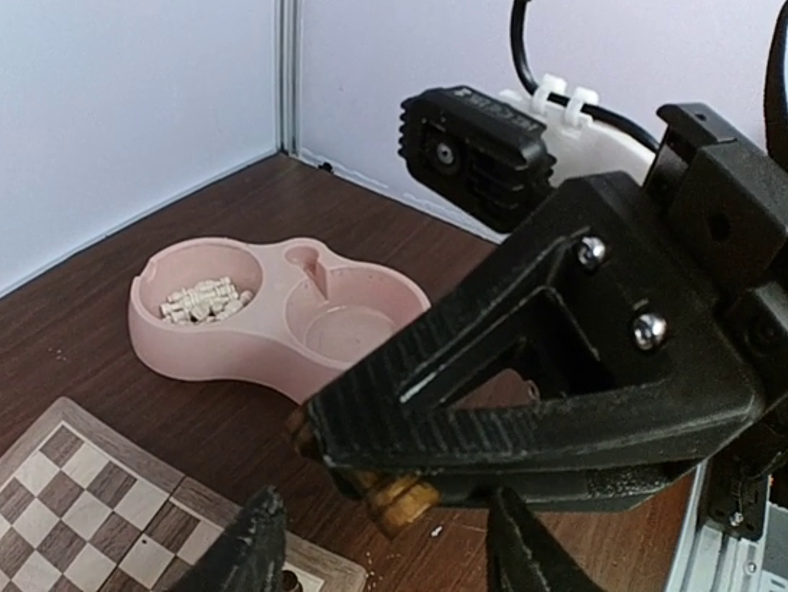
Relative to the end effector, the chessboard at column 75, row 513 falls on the left.
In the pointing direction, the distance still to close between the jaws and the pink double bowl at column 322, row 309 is thirty-five centimetres.
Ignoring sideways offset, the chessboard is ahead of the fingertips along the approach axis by ten centimetres.
